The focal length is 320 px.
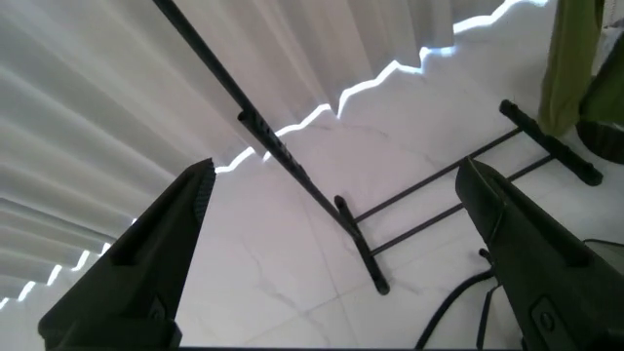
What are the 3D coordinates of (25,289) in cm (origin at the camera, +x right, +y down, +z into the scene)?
(-159.8, 62.8, 175.0)

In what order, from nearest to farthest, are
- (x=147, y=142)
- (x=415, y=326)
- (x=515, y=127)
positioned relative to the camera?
1. (x=415, y=326)
2. (x=515, y=127)
3. (x=147, y=142)

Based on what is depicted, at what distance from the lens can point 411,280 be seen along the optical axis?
3.394ft

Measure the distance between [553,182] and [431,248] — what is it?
0.435m

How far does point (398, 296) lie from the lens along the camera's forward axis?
1029 mm

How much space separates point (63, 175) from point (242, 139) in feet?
2.431

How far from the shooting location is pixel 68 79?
3.438 ft

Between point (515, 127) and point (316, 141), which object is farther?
point (316, 141)

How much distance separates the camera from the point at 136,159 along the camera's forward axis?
53.38 inches

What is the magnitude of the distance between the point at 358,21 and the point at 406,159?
579 mm

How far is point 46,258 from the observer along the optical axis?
1612 mm

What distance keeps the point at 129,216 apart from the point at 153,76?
799 millimetres

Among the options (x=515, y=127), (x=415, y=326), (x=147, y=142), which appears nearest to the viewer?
(x=415, y=326)

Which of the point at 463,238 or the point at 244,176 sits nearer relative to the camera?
the point at 463,238

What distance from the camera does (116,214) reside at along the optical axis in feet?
5.100

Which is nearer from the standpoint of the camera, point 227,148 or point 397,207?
point 397,207

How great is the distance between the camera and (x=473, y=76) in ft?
4.295

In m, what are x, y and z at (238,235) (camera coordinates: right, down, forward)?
(-0.320, 0.259, 1.402)

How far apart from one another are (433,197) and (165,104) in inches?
42.73

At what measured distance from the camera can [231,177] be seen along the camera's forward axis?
157.6cm

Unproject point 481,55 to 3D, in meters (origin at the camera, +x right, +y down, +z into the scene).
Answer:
(0.729, -0.522, 1.339)

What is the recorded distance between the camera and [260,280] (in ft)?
4.117

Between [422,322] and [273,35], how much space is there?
3.663ft
